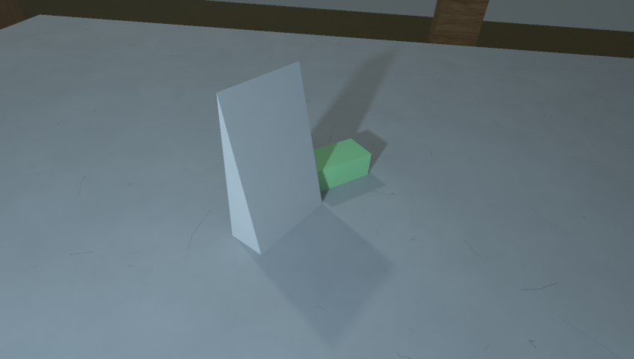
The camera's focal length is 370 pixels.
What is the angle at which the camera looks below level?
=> ~37°.
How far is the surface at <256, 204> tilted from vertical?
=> ~14°.
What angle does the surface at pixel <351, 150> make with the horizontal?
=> ~0°.
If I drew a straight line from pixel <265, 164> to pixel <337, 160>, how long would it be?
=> ~9.1 cm.
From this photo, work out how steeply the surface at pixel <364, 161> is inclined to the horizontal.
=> ~90°.
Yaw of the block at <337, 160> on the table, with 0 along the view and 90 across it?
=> ~54°.
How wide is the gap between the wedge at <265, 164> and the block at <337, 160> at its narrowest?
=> ~0.5 cm.
